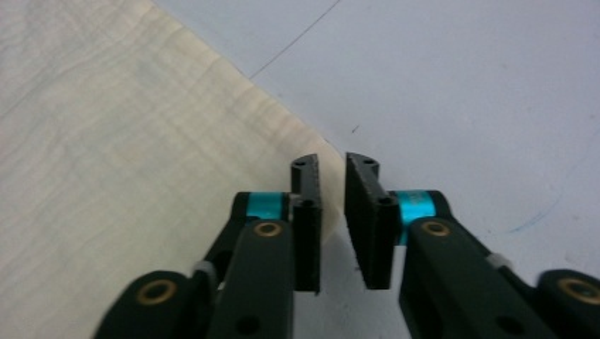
How far back from the lens is the spot at (512,197) in millimeters?
114
How far from the camera would you say the spot at (562,81) is in millimeters?
131
Is the separation between the spot at (497,156) and the camera under 50 millimetres? (yes/no)
no
